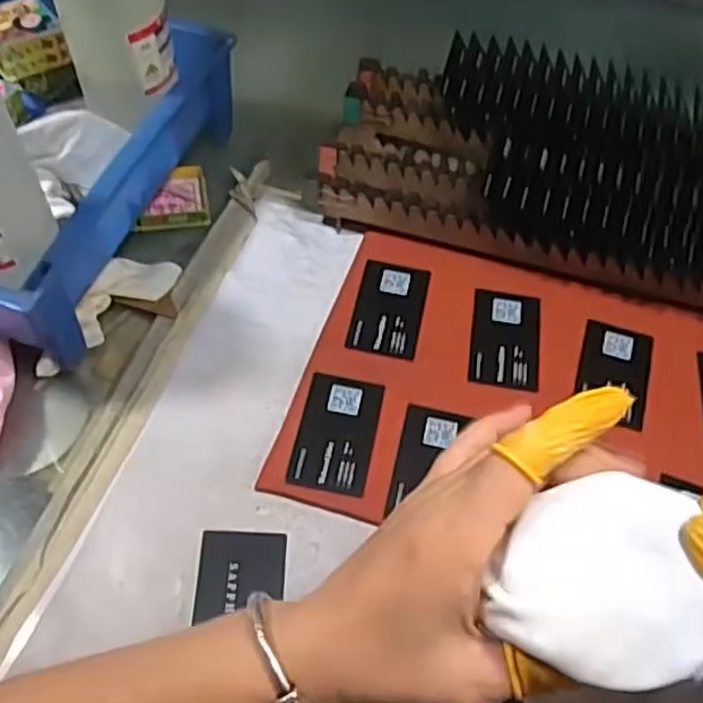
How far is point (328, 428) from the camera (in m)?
0.47
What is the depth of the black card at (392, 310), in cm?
52.8
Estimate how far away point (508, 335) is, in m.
0.52
